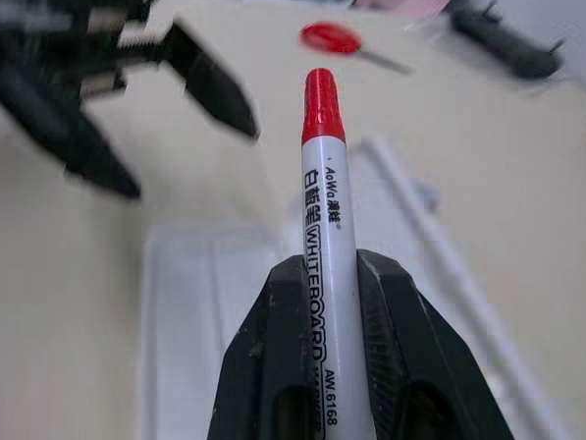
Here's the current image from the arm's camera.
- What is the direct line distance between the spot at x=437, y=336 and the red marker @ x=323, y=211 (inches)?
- Approximately 1.7 in
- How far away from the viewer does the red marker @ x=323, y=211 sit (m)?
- Approximately 0.100 m
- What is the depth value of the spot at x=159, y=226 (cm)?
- Approximately 28.0 cm
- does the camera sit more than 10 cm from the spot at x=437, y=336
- No
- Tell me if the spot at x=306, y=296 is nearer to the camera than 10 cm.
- Yes
